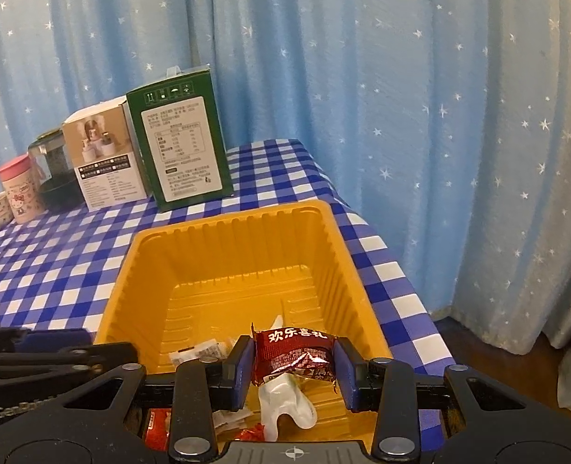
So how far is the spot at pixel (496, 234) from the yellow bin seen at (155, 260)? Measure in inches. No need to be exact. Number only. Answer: 35
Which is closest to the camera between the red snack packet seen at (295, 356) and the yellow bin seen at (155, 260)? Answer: red snack packet
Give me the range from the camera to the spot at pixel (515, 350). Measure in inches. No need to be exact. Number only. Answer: 39
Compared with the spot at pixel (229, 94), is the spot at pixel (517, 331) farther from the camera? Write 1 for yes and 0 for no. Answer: 1
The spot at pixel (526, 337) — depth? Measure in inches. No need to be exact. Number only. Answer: 37
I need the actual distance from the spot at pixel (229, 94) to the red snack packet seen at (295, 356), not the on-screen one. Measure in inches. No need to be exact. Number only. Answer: 28
